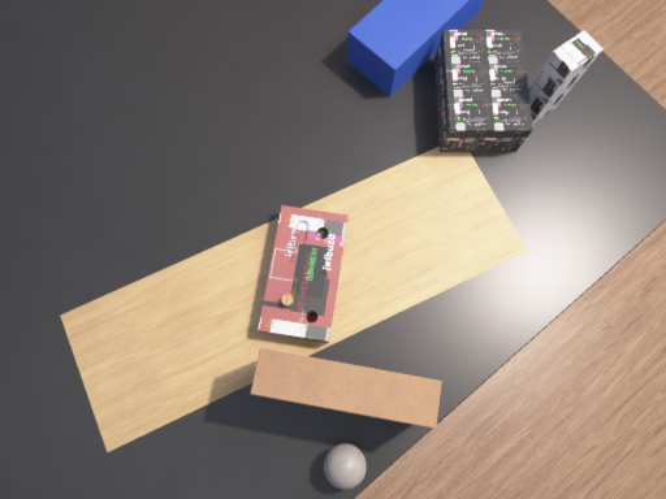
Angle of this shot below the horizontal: 75 degrees
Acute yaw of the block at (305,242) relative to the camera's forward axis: 9 degrees
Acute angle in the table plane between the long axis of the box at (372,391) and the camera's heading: 80 degrees
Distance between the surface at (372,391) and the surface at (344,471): 12.7 centimeters
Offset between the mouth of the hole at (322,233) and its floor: 2.0 centimeters
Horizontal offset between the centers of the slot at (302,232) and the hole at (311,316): 12.7 centimeters
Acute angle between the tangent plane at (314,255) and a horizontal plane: 0 degrees
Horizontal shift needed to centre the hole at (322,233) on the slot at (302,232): 3.0 centimeters
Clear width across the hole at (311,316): 1.7 centimeters
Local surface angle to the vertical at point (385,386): 90 degrees
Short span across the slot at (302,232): 1.7 centimeters
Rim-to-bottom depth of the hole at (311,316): 2.8 centimeters
